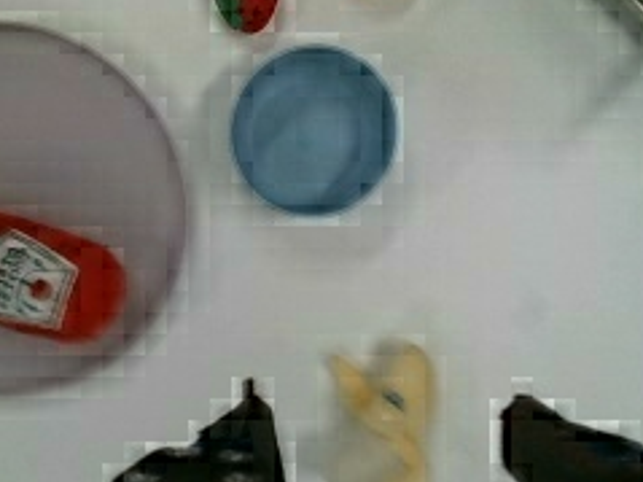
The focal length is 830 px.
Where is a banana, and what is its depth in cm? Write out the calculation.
Location: (391, 440)
Edges: (329, 427), (429, 431)
Size in the image = sqrt((429 - 329)**2 + (431 - 427)**2) = 100 px
Actual size ~ 6.9 cm
Distance from the camera = focal length * actual size / size in the image = 830 * 6.9 / 100 = 57.3 cm
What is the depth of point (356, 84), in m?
0.563
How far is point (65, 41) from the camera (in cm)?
56.6
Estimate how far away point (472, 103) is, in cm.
57.1
